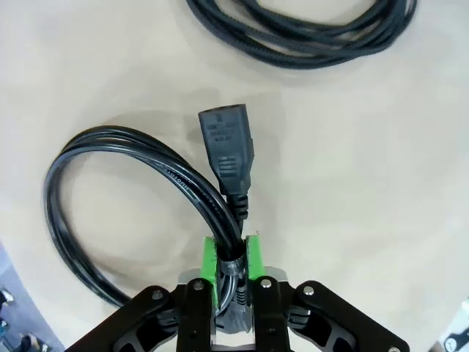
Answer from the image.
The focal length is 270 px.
How far into the scene is the plug, counting from the camera? A rough figure will do. Spell it out.
Twelve centimetres
What does the plug measure across? A rough figure will do. Spell it out.
Two centimetres
